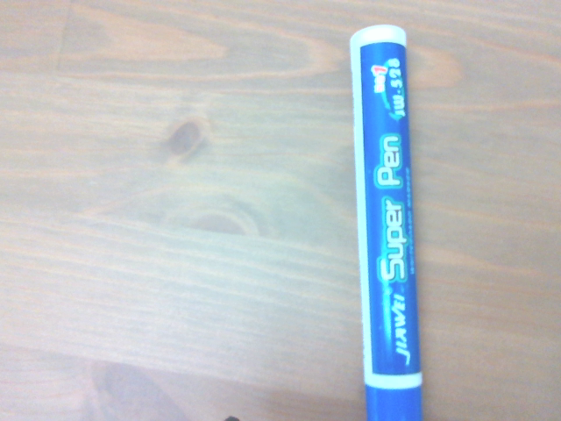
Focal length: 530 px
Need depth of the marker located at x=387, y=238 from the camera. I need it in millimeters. 159 millimeters.
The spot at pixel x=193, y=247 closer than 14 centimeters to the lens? no
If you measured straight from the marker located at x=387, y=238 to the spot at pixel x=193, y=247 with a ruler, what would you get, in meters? 0.064 meters or so.
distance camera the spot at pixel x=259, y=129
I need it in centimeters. Its depth is about 18.0 centimeters.
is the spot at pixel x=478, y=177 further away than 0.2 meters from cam no
